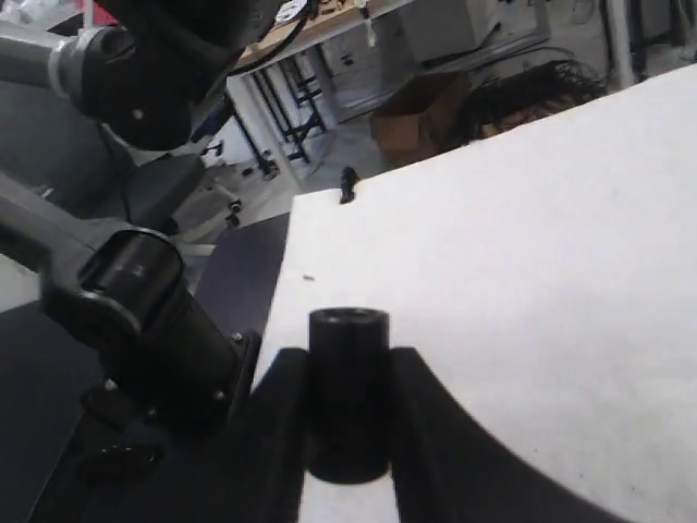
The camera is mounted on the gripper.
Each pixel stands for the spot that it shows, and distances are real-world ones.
Length of the straight line joining the point at (381, 53) and the point at (143, 274)? A rough figure will do. Spell it out.
Answer: Two thousand six hundred sixteen millimetres.
From where the camera is, is the black sleeve at (349, 409) the more distant one compared to the point at (143, 274)?
Answer: No.
the point at (610, 372) or the point at (138, 377) nearer to camera
Answer: The point at (610, 372).
Need depth of the point at (274, 390) from the camera. A rough figure will do. Spell it out.
Answer: Ninety-four millimetres.
Tell which is farther away: the point at (381, 53) or the point at (590, 394).
Answer: The point at (381, 53).
